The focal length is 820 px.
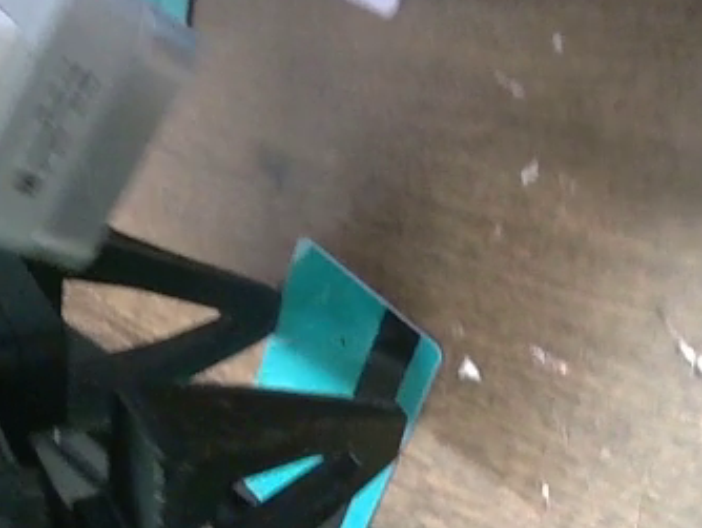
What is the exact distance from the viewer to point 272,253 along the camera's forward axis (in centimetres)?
23.1

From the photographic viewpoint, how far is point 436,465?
0.20 metres

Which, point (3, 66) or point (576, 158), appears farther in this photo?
point (576, 158)

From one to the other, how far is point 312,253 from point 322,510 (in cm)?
7.1

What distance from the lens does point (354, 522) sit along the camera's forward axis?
22.2 centimetres

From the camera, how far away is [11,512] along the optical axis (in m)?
0.12

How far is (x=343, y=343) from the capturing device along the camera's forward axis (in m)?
0.21

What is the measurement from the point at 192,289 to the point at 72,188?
0.275ft

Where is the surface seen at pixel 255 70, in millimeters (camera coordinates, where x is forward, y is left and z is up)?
(224, 26, 52)

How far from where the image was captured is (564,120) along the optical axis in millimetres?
163

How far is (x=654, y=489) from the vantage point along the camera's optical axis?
15.9 cm

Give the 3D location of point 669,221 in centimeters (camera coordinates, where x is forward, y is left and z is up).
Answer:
(15.1, -5.9, 0.8)

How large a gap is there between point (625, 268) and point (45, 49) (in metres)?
0.11

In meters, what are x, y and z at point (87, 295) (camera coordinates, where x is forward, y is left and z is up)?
(0.309, 0.099, -0.012)

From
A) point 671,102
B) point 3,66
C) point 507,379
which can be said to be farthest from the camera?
point 507,379

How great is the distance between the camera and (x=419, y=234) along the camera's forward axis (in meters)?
0.19

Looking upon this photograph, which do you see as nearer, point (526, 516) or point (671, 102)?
point (671, 102)

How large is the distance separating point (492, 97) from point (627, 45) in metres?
0.03

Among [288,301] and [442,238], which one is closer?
[442,238]

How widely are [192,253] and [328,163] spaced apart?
0.07m

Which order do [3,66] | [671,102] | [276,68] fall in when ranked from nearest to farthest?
[3,66] < [671,102] < [276,68]

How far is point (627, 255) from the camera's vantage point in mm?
157

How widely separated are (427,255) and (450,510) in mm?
63
